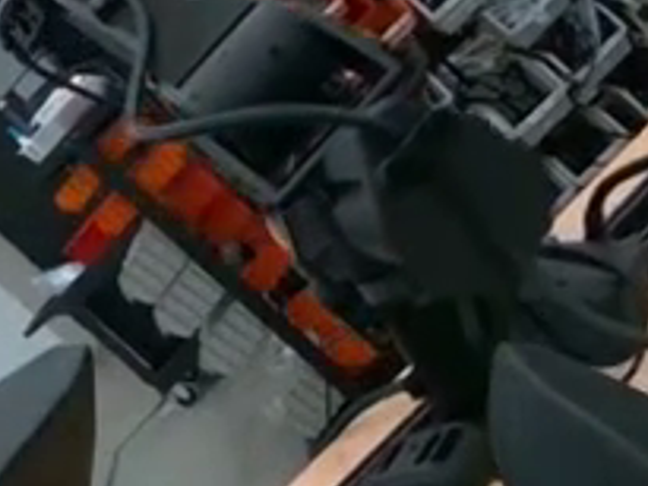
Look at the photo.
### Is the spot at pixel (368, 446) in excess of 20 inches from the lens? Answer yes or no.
yes

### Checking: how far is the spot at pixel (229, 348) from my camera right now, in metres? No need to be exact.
2.84 metres

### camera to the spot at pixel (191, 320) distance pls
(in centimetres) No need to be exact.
274 centimetres

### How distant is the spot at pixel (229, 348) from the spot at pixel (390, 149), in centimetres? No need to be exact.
251 centimetres

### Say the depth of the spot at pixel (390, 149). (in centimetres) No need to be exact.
37 centimetres

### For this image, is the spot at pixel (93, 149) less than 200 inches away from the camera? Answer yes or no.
yes

